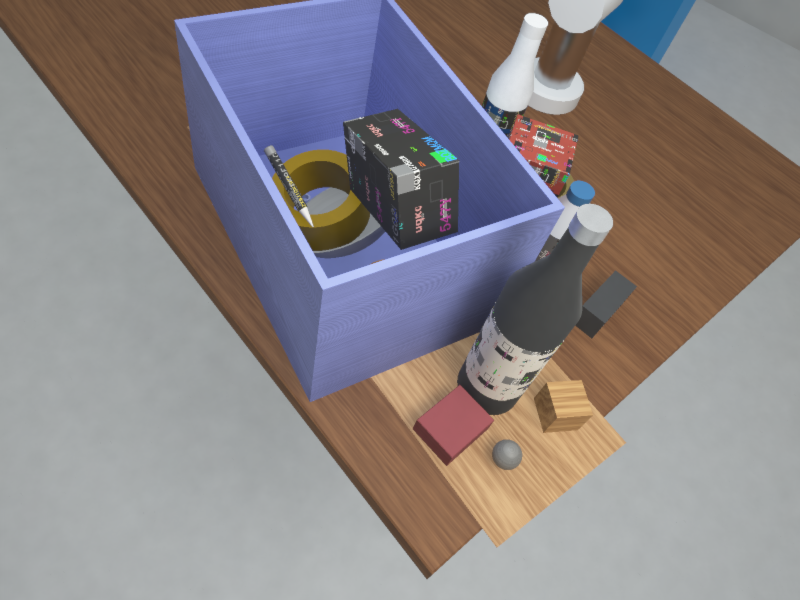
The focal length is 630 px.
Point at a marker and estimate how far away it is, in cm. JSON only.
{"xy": [287, 182], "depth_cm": 66.5}
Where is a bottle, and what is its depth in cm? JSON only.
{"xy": [515, 76], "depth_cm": 81.9}
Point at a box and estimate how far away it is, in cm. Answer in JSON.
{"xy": [402, 177], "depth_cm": 55.5}
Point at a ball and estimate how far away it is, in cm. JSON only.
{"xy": [507, 454], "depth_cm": 66.5}
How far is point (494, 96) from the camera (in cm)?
84.8
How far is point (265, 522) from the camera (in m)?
1.43
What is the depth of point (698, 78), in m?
2.75
